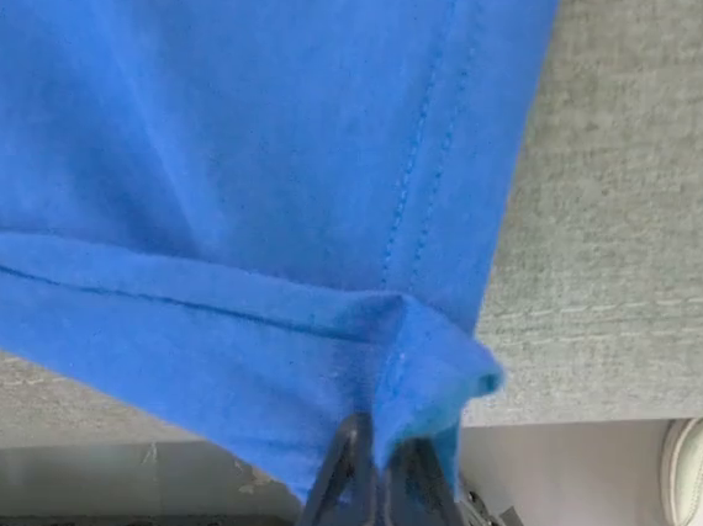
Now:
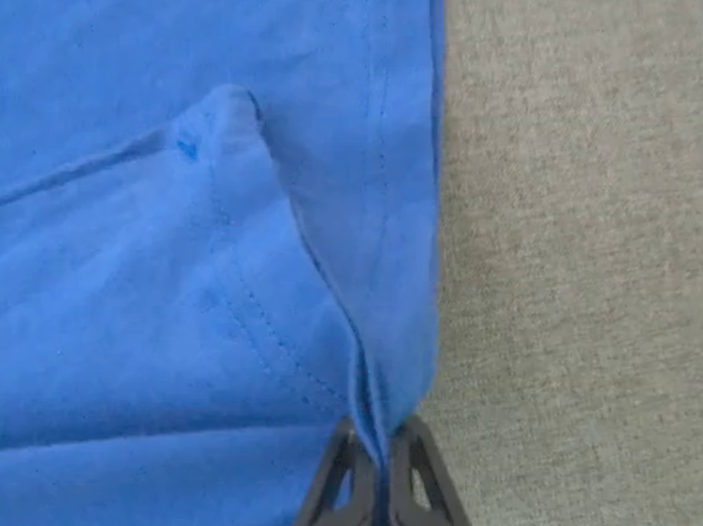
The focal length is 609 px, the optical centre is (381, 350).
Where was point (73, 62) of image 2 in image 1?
out of view
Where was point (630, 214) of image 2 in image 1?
out of view
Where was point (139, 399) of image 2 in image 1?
out of view
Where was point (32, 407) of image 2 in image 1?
out of view
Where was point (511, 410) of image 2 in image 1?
out of view
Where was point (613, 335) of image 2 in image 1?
out of view
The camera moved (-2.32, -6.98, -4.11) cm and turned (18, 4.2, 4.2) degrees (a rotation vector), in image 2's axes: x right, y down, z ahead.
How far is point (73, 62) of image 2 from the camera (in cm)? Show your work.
Match in image 1: out of view, so can't triangulate
Depth: about 16.2 cm
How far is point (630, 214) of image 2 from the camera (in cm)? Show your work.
Match in image 1: out of view, so can't triangulate
Depth: about 15.9 cm
